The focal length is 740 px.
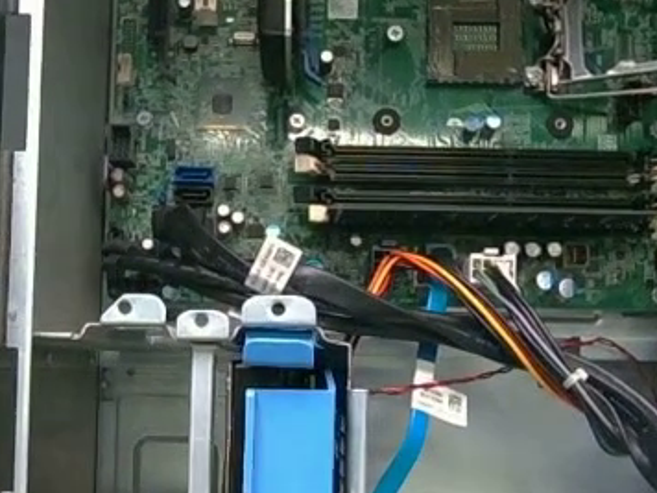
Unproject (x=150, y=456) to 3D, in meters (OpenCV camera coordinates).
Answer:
(-0.079, 0.093, 0.312)

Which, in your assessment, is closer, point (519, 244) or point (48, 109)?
point (48, 109)

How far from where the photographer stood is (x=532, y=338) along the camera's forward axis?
263 millimetres

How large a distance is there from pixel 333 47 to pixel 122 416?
187 mm

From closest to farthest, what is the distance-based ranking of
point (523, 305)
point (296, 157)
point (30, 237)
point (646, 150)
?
point (30, 237) → point (523, 305) → point (296, 157) → point (646, 150)

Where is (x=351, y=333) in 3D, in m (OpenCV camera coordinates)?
(0.008, 0.031, 0.257)

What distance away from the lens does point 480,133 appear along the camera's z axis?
1.076ft

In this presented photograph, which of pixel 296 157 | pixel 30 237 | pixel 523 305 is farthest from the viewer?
pixel 296 157

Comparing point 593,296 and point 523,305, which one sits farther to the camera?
point 593,296

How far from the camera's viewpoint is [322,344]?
0.18 meters

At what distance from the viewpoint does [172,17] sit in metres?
0.33

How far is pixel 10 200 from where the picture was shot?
16.0 centimetres

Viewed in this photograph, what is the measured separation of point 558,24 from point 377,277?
0.472 ft

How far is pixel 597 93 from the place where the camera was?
0.33 meters

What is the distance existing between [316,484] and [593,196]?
20.6 centimetres

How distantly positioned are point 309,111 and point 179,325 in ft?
0.58

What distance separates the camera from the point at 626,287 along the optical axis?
32.2cm

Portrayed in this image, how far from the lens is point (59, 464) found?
0.25m

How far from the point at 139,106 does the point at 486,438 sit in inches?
8.34

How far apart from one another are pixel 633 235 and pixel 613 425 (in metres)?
0.10

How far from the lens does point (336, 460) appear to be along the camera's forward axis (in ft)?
0.56

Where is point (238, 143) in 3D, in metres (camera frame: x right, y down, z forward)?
(-0.039, -0.044, 0.322)

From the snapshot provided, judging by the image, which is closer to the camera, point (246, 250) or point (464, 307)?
point (464, 307)
